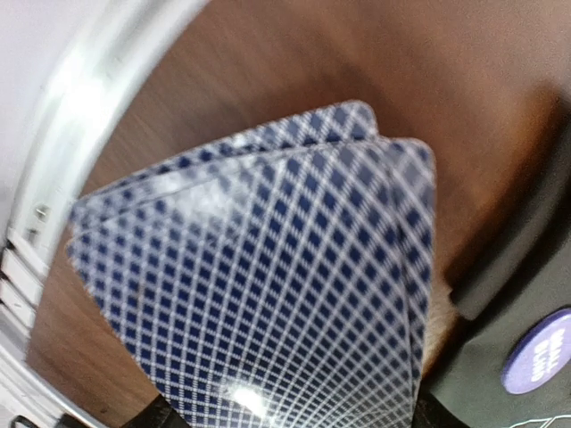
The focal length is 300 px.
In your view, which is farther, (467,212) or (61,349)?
(61,349)

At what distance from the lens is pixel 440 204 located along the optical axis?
77 millimetres

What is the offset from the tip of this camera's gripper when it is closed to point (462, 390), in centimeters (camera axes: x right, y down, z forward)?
(6.8, 1.7, 0.3)

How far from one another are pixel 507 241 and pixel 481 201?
0.014 meters

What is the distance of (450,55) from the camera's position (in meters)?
0.063

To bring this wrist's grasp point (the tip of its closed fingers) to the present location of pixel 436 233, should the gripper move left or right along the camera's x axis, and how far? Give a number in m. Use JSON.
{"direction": "right", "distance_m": 0.040}

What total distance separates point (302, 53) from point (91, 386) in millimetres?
179

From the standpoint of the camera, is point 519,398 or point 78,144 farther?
point 519,398

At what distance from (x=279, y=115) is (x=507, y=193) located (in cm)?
7.0

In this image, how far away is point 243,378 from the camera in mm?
61

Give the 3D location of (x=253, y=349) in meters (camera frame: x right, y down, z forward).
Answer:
(-0.009, 0.027, 0.060)

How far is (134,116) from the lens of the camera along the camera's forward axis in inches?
2.84

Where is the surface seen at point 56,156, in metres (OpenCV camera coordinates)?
(-0.079, -0.022, 0.076)

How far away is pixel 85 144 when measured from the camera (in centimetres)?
7.5

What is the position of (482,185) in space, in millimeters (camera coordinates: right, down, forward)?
(54, -11, 74)

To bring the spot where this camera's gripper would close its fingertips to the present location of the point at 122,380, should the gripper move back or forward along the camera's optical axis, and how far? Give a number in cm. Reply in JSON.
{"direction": "forward", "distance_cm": 2.0}

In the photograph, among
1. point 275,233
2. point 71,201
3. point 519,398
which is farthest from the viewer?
point 519,398

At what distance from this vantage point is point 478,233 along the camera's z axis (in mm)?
79

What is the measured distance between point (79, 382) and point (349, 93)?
0.608 ft

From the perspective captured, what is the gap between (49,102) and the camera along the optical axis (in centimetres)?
7.0

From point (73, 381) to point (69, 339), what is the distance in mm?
40

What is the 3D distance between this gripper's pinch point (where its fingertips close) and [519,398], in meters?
0.119

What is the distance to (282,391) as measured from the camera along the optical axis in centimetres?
6.3

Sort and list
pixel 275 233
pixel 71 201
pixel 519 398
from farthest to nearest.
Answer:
1. pixel 519 398
2. pixel 71 201
3. pixel 275 233

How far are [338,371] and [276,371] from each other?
1.4 centimetres

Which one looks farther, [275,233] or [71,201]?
[71,201]

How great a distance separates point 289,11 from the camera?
6.2 centimetres
